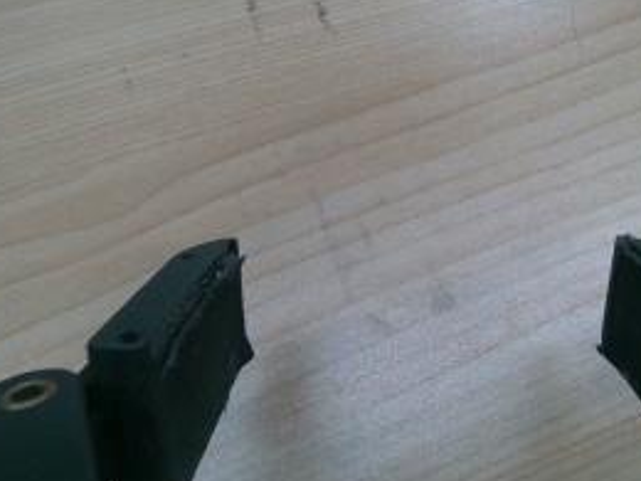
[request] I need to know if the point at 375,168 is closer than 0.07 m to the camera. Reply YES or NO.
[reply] NO.
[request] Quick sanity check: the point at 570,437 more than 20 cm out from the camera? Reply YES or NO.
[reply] NO.
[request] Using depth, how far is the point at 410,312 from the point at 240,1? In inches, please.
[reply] 4.6 in.
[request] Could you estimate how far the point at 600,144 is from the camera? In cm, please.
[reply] 14.1 cm.
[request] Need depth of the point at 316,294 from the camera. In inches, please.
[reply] 5.2 in.
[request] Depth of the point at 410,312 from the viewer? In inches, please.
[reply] 5.0 in.
